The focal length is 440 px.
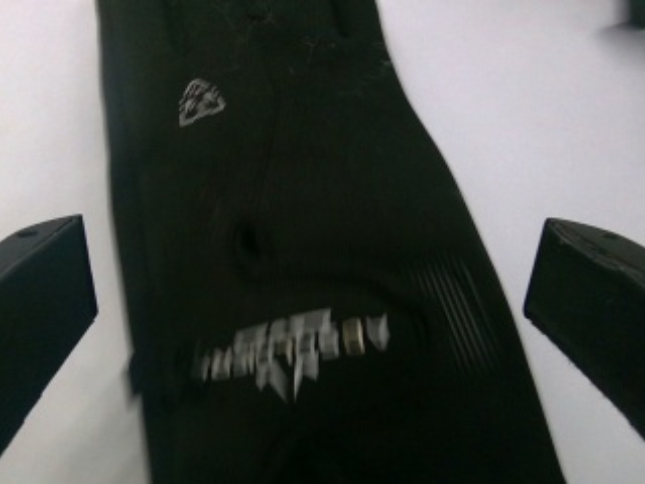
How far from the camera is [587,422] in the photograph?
14.3cm

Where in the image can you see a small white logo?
(200, 103)

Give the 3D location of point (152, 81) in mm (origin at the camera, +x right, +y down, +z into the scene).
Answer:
(-62, -58, 153)

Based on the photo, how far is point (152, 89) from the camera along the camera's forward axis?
0.151 metres

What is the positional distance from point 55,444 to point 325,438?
8.6cm

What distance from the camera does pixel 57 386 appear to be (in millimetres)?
123

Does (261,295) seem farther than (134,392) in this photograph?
No

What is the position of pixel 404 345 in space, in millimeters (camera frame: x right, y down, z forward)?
(16, 20, 88)

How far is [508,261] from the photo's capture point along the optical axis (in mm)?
160

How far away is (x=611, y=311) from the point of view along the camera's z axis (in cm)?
6.6

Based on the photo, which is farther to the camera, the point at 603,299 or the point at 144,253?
the point at 144,253

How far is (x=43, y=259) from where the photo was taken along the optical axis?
0.215ft

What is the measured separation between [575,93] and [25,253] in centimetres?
20.6

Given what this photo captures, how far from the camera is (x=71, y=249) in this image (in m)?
0.073

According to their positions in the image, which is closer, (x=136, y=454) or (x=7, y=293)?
(x=7, y=293)

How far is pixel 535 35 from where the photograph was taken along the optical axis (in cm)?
19.9

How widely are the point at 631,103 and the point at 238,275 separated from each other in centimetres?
18.7

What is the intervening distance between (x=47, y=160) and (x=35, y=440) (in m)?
0.093
